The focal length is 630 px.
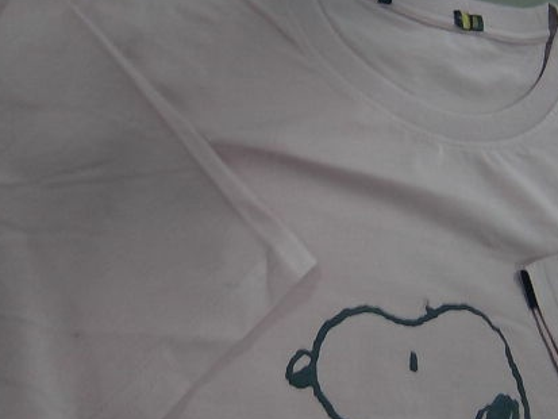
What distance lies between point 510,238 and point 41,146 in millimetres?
227

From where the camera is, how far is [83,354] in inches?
9.52

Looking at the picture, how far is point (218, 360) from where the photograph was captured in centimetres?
25.8

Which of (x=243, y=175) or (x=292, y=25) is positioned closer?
(x=243, y=175)

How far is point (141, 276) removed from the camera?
256mm

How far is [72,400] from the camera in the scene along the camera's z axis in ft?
0.78

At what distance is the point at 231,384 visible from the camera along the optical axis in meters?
0.26

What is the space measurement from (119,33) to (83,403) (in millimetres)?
157

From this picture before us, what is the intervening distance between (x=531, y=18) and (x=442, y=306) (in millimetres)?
187

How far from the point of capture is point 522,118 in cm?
34.4

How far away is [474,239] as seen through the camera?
313 millimetres

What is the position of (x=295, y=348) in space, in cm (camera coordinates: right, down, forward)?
(0.7, 5.9, 27.0)

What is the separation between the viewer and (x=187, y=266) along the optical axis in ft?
0.86

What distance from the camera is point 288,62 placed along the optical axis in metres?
0.30

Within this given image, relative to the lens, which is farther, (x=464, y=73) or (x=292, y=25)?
(x=464, y=73)

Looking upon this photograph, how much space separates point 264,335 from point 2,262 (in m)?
0.11

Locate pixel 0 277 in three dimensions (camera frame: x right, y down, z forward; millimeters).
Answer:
(-105, 26, 240)

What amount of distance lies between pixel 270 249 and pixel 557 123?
0.619 feet

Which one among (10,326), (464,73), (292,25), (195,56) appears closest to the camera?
(10,326)

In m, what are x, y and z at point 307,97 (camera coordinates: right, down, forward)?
(0.014, -0.054, 0.303)

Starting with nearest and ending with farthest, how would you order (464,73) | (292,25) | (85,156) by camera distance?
(85,156) → (292,25) → (464,73)

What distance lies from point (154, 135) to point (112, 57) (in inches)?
1.59

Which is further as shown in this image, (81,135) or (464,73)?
(464,73)
